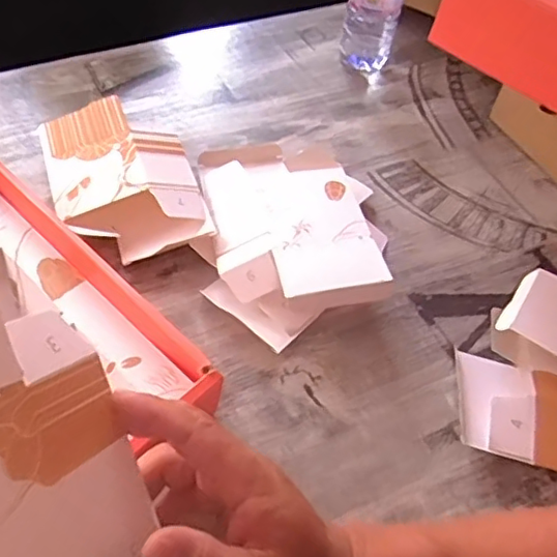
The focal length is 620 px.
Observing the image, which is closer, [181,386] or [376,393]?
[181,386]

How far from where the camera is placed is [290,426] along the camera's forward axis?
0.46 m

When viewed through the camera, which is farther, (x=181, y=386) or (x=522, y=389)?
(x=522, y=389)

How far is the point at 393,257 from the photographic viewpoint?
1.849 feet

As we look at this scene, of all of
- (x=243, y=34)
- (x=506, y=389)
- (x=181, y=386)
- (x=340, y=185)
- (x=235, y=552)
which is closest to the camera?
(x=235, y=552)

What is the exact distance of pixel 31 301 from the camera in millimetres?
456

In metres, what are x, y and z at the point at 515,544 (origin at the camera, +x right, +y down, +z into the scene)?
(0.128, 0.145, 0.363)

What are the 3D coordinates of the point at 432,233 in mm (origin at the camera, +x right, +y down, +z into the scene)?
(140, -43, 588)

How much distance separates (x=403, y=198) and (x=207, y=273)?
0.21 m

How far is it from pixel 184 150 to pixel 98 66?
0.18 metres

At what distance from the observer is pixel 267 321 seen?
50.2 centimetres

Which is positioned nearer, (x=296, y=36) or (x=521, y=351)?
(x=521, y=351)

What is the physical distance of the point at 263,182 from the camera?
560 mm

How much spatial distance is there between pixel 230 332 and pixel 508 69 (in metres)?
0.30

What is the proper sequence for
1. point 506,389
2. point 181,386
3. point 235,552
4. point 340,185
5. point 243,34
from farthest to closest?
point 243,34, point 340,185, point 506,389, point 181,386, point 235,552

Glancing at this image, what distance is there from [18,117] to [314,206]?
0.34 metres

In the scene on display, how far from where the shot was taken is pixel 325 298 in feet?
1.59

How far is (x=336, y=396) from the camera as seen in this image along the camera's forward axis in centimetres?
47.8

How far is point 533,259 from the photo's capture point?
0.57 meters

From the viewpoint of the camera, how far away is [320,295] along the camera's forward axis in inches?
19.06

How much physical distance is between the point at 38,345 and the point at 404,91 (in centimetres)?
54.8

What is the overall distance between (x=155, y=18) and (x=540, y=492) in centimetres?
109.4

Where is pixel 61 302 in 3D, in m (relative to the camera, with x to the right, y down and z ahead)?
(-0.160, 0.017, 0.448)
